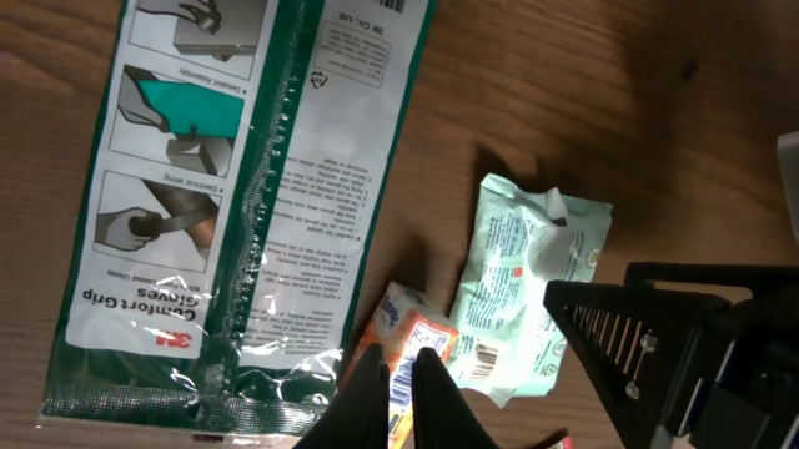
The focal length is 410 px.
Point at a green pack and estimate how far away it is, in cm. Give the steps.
Location: (251, 117)
Opposite edges: (88, 179), (371, 235)
Size in the image = √((371 - 88)² + (235 - 179)²) = 288 px
True size ≈ 13.4 cm
Distance from the camera = focal length × true size / size in the image = 410 × 13.4 / 288 = 19.1 cm
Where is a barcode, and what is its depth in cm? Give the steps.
Location: (487, 353)
Opposite edges: (480, 380), (488, 346)
Size in the image = √((488 - 480)² + (380 - 346)²) = 35 px
True size ≈ 2.1 cm
Distance from the camera = focal length × true size / size in the image = 410 × 2.1 / 35 = 24.6 cm
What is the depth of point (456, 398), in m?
0.07
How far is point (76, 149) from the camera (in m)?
0.19
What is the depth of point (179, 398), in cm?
20.9
